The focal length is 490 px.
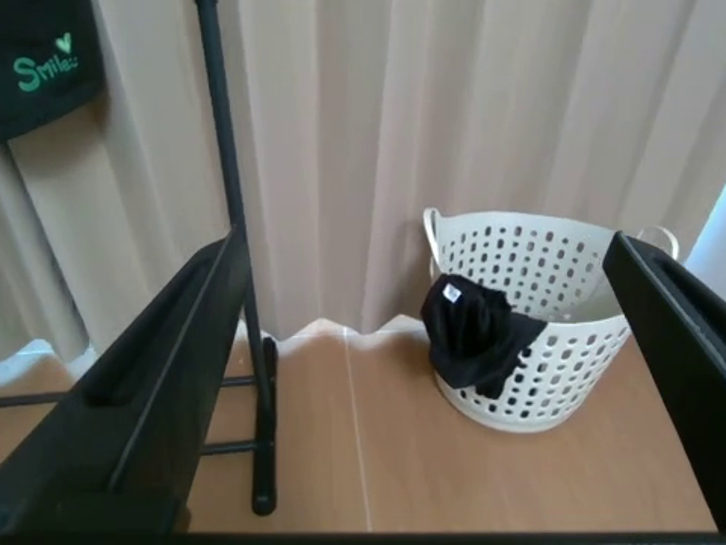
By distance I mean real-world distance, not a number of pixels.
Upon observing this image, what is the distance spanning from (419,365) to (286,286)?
1.187ft

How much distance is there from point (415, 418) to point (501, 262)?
0.41 metres

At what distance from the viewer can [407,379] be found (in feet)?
3.71

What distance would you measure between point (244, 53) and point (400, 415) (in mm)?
747

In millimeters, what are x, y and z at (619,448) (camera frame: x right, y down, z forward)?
(531, 365, 990)

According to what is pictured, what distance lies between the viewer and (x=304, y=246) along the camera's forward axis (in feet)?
3.55

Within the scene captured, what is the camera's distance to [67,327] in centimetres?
105.4

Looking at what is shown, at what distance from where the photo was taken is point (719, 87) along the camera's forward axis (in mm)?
920

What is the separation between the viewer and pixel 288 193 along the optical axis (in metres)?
0.98

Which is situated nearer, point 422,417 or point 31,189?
point 31,189

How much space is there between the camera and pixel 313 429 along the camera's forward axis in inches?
39.99

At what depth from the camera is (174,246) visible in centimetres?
98.8

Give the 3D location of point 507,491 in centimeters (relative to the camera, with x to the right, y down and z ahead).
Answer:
(27.1, 41.0, 91.0)

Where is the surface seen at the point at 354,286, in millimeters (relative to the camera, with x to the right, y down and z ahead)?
(-17, 33, 1135)

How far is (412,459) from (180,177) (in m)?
0.69

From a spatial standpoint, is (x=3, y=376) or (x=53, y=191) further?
(x=3, y=376)

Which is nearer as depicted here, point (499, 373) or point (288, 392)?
point (499, 373)

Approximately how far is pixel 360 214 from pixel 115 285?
0.53 metres

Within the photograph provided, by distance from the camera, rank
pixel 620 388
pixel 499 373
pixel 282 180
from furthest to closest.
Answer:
pixel 620 388, pixel 282 180, pixel 499 373

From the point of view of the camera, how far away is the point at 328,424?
3.370ft

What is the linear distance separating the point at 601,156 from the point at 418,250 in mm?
435

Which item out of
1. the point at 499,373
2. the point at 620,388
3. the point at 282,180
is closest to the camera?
the point at 499,373

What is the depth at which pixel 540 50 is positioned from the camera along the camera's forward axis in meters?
0.86
